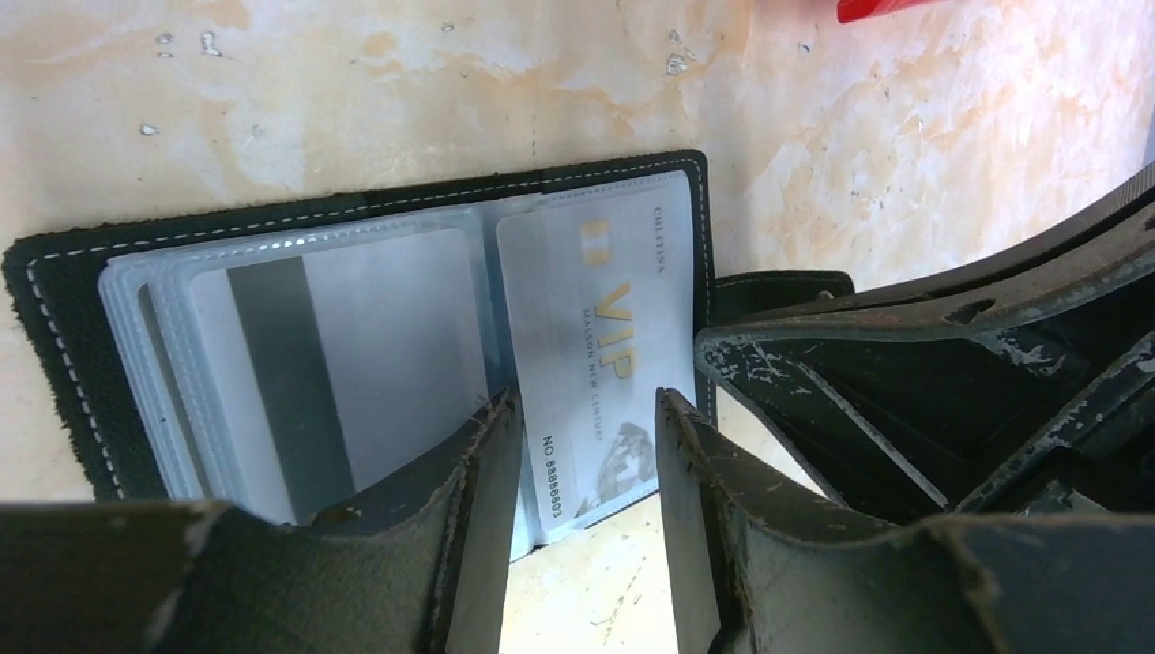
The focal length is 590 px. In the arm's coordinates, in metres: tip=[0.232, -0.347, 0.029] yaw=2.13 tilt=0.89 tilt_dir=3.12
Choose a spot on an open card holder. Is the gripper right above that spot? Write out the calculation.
Open card holder: pixel (82, 288)
Spot straight below the gripper: (564, 393)
Offset right in the picture ~ -0.097 m
Offset up in the picture ~ 0.034 m
Picture right, in the arm's axes = (cos(yaw), sin(yaw)) = (cos(2.13), sin(2.13)) = (-0.531, 0.848)
Picture up, in the arm's axes = (-sin(yaw), cos(yaw)) = (-0.848, -0.531)
Move = offset right * picture right + offset up * picture up = -0.097 * (-0.531, 0.848) + 0.034 * (-0.848, -0.531) = (0.023, -0.100) m
Target = tip + move = (0.232, -0.347) + (0.023, -0.100) = (0.255, -0.447) m
Length of the move = sqrt(0.023**2 + (-0.100)**2) = 0.103 m
Lined up (within 0.02 m)? 0.103 >= 0.02, so no
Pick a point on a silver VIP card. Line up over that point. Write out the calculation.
Silver VIP card: pixel (598, 314)
Spot straight below the gripper: (564, 393)
Offset right in the picture ~ 0.011 m
Offset up in the picture ~ 0.021 m
Picture right, in the arm's axes = (cos(yaw), sin(yaw)) = (cos(2.13), sin(2.13)) = (-0.531, 0.848)
Picture up, in the arm's axes = (-sin(yaw), cos(yaw)) = (-0.848, -0.531)
Move = offset right * picture right + offset up * picture up = 0.011 * (-0.531, 0.848) + 0.021 * (-0.848, -0.531) = (-0.024, -0.002) m
Target = tip + move = (0.232, -0.347) + (-0.024, -0.002) = (0.208, -0.349) m
Length of the move = sqrt((-0.024)**2 + (-0.002)**2) = 0.024 m
Lined up before moving (within 0.02 m)? 0.024 >= 0.02, so no
